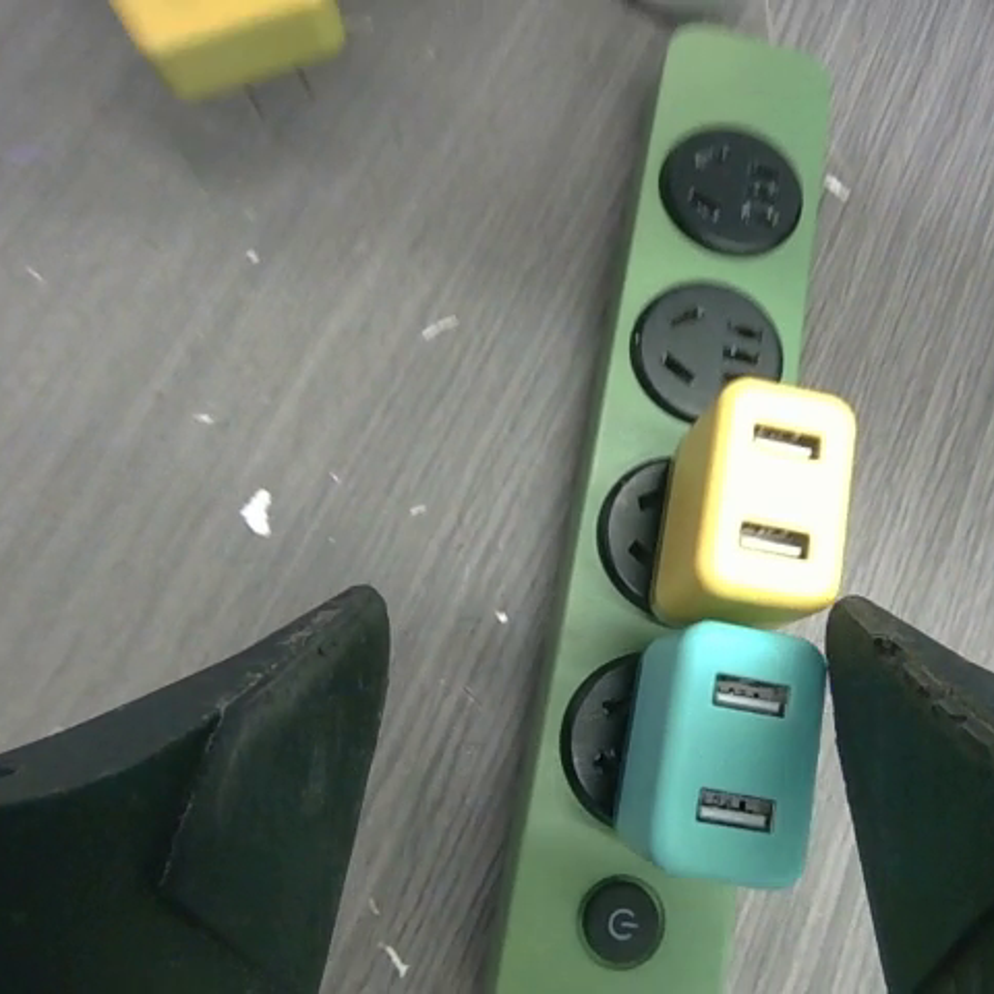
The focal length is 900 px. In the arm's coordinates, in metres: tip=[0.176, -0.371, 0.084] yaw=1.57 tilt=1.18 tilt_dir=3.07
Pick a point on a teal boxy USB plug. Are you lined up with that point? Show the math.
Teal boxy USB plug: at (713, 816)
Spot straight below the gripper: (577, 644)
Error right in the image ≈ 0.017 m
Error up in the image ≈ -0.033 m
Image right, in the arm's axes = (cos(yaw), sin(yaw)) = (cos(1.57), sin(1.57)) = (0.001, 1.000)
Image up, in the arm's axes = (-sin(yaw), cos(yaw)) = (-1.000, 0.001)
Move = error right × image right + error up × image up = 0.017 × (0.001, 1.000) + (-0.033) × (-1.000, 0.001) = (0.033, 0.017) m
Target = tip + move = (0.176, -0.371) + (0.033, 0.017) = (0.209, -0.354) m
Distance to move = √(0.033² + 0.017²) = 0.037 m
Lined up (within 0.02 m)? 0.037 ≥ 0.02, so no
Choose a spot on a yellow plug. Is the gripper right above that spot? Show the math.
Yellow plug: at (220, 42)
Spot straight below the gripper: (577, 644)
Error right in the image ≈ -0.082 m
Error up in the image ≈ 0.127 m
Image right, in the arm's axes = (cos(yaw), sin(yaw)) = (cos(1.57), sin(1.57)) = (0.001, 1.000)
Image up, in the arm's axes = (-sin(yaw), cos(yaw)) = (-1.000, 0.001)
Move = error right × image right + error up × image up = -0.082 × (0.001, 1.000) + 0.127 × (-1.000, 0.001) = (-0.127, -0.082) m
Target = tip + move = (0.176, -0.371) + (-0.127, -0.082) = (0.049, -0.453) m
Distance to move = √((-0.127)² + (-0.082)²) = 0.151 m
Lined up (within 0.02 m)? 0.151 ≥ 0.02, so no
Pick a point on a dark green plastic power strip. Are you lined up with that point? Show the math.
Dark green plastic power strip: at (750, 88)
Spot straight below the gripper: (577, 644)
Error right in the image ≈ 0.043 m
Error up in the image ≈ 0.142 m
Image right, in the arm's axes = (cos(yaw), sin(yaw)) = (cos(1.57), sin(1.57)) = (0.001, 1.000)
Image up, in the arm's axes = (-sin(yaw), cos(yaw)) = (-1.000, 0.001)
Move = error right × image right + error up × image up = 0.043 × (0.001, 1.000) + 0.142 × (-1.000, 0.001) = (-0.142, 0.043) m
Target = tip + move = (0.176, -0.371) + (-0.142, 0.043) = (0.034, -0.328) m
Distance to move = √((-0.142)² + 0.043²) = 0.148 m
Lined up (within 0.02 m)? 0.148 ≥ 0.02, so no
